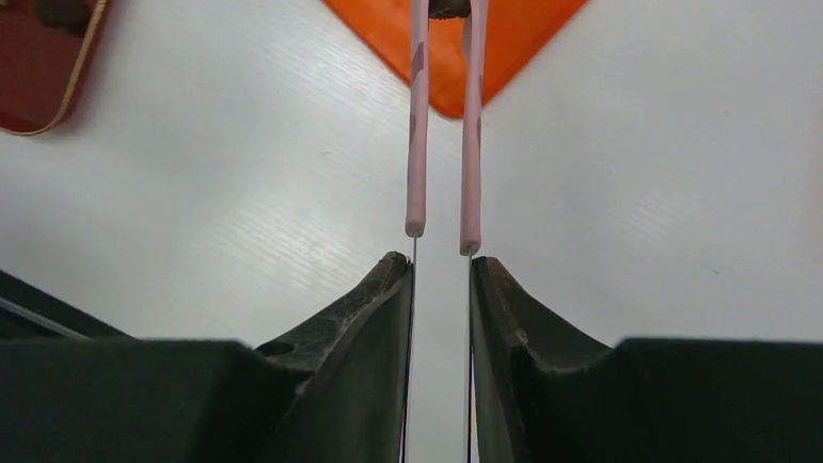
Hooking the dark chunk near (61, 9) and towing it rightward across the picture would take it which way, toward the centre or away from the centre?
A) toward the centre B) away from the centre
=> A
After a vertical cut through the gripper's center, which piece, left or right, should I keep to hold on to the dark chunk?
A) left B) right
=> A
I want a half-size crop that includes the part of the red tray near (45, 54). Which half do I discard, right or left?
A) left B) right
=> B
